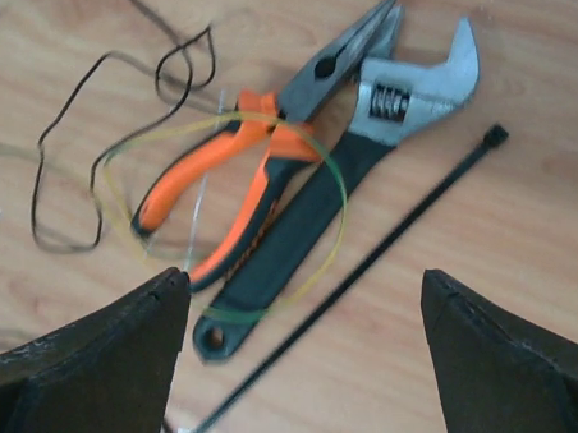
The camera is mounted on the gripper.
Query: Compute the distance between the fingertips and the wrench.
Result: 0.101 m
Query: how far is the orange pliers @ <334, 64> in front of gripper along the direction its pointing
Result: 0.103 m
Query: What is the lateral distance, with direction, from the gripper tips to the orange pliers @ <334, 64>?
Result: 0.018 m right
